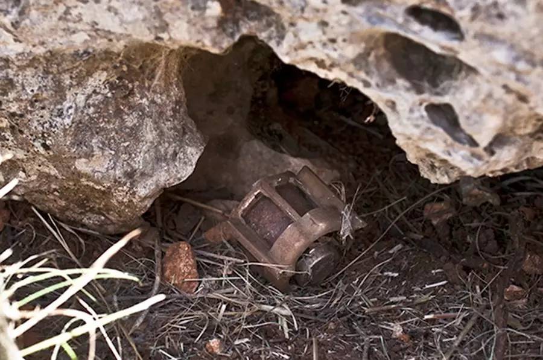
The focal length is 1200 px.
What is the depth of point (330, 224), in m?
0.678
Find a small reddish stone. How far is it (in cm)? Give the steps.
Position in the image: (180, 267)
Opposite edges: (175, 243), (186, 292)
Size in the image = sqrt((186 - 175)**2 + (292 - 243)**2) = 50 px
True size ~ 2.9 cm
Distance from the camera = focal length * true size / size in the image = 1200 * 2.9 / 50 = 69.6 cm
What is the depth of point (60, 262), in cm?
70.0
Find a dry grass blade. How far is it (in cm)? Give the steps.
Position in the image: (92, 325)
Opposite edges: (22, 354), (165, 296)
Size in the image = sqrt((165 - 22)**2 + (354 - 296)**2) = 154 px
True size ~ 7.7 cm
Distance from the camera = focal length * true size / size in the image = 1200 * 7.7 / 154 = 60.0 cm
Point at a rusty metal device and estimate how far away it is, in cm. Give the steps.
Position in the image: (287, 227)
Opposite edges: (209, 230), (364, 225)
Size in the image = sqrt((364 - 209)**2 + (230 - 225)**2) = 155 px
True size ~ 9.0 cm
Distance from the camera = focal length * true size / size in the image = 1200 * 9.0 / 155 = 69.7 cm
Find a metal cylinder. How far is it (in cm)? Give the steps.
Position in the image: (317, 263)
Opposite edges: (298, 284), (333, 245)
Size in the image = sqrt((333 - 298)**2 + (284 - 245)**2) = 52 px
True size ~ 3.0 cm
Distance from the camera = focal length * true size / size in the image = 1200 * 3.0 / 52 = 69.2 cm
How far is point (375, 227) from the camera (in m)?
0.735
